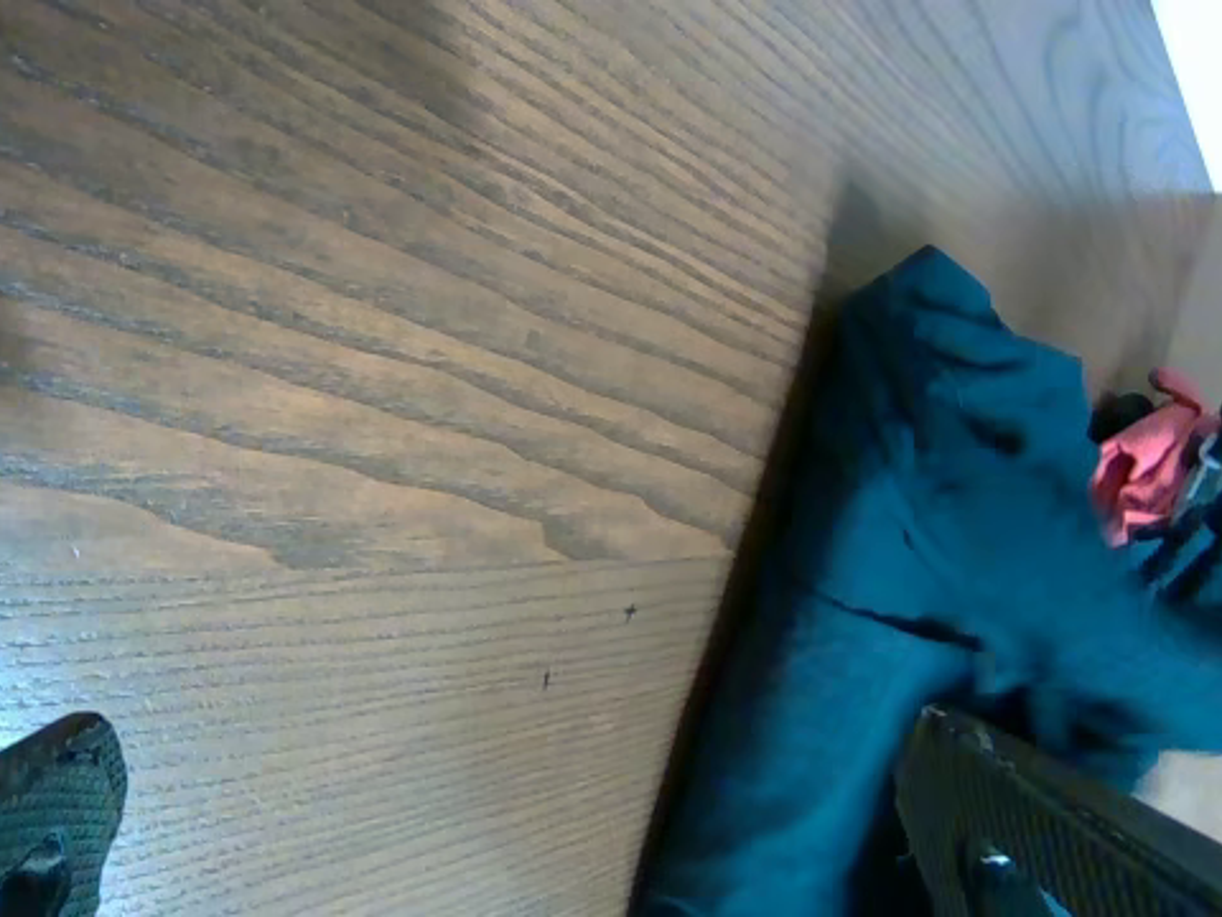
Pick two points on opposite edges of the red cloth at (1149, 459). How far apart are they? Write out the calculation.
Physical size ≈ 6.4 cm
Edges: (1109, 438), (1188, 481)
Apparent size = √((1188 − 1109)² + (481 − 438)²) = 90 px
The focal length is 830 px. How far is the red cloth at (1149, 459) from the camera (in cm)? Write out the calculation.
Distance from the camera = focal length × physical size ÷ apparent size = 830 × 6.4 ÷ 90 = 59.0 cm
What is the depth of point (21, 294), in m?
0.128
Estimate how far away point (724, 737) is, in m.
0.289
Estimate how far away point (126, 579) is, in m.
0.149
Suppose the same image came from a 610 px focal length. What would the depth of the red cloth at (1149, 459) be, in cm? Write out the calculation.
Distance from the camera = focal length × physical size ÷ apparent size = 610 × 6.4 ÷ 90 = 43.4 cm
